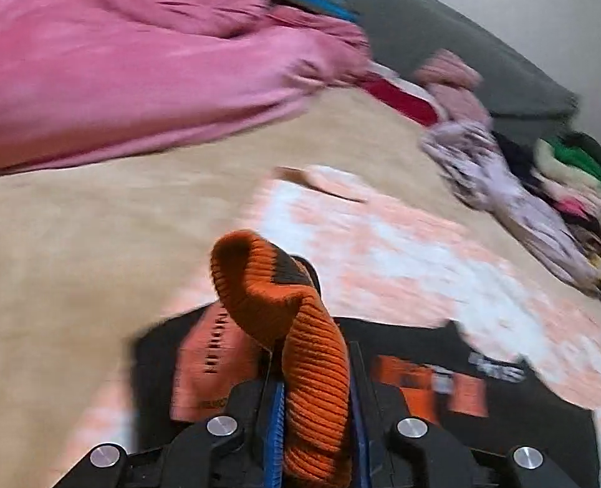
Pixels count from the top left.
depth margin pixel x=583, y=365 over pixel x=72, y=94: 16.0 centimeters.
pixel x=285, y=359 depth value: 9.2 centimeters.
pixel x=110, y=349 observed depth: 24.3 centimeters.
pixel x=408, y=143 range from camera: 112.7 centimeters.
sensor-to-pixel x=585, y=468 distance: 30.3 centimeters.
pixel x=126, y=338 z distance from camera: 25.7 centimeters.
